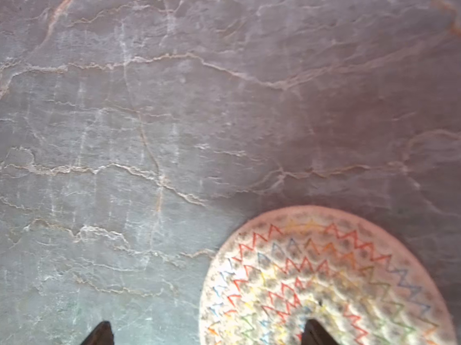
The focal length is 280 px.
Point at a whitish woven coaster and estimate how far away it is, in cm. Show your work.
Pixel: (308, 261)
Endpoints: (200, 324), (448, 313)
Size in pixels = √((448 − 200)² + (324 − 313)²) = 248 px
True size ≈ 10.5 cm
Depth = focal length × true size ÷ size in pixels = 280 × 10.5 ÷ 248 = 11.9 cm
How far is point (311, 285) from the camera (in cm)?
12.6
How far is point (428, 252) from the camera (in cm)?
11.8
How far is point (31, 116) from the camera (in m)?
0.21
